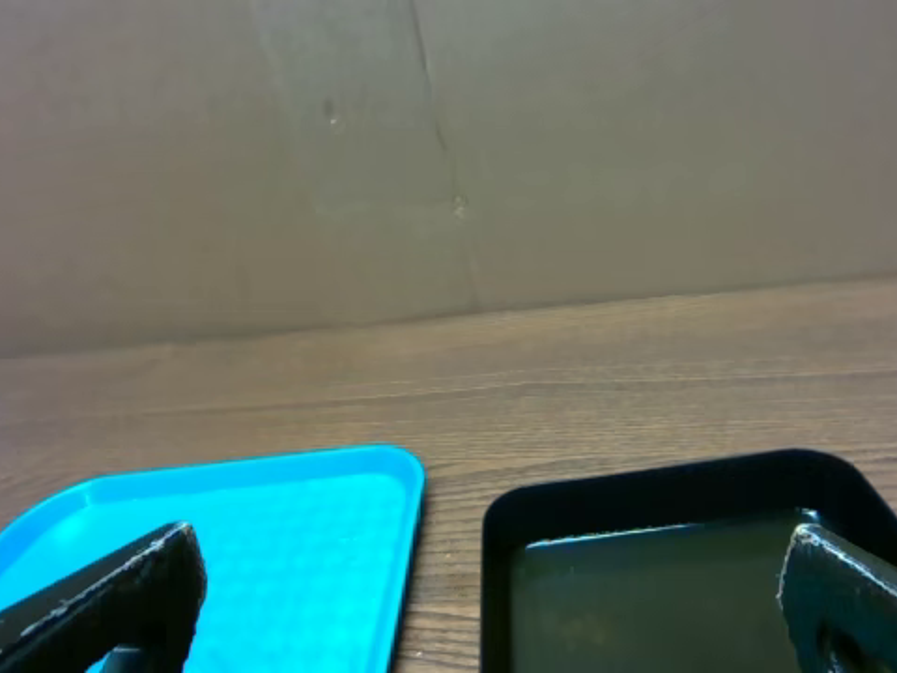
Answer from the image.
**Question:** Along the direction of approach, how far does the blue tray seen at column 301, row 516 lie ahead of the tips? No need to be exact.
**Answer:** 24 cm

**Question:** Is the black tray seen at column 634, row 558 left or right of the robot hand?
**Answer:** right

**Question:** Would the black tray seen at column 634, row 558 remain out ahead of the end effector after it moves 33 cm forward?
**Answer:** no

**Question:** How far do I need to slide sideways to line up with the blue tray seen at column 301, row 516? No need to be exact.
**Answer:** left by 13 cm

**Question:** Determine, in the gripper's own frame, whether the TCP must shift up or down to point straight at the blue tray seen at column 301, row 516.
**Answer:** down

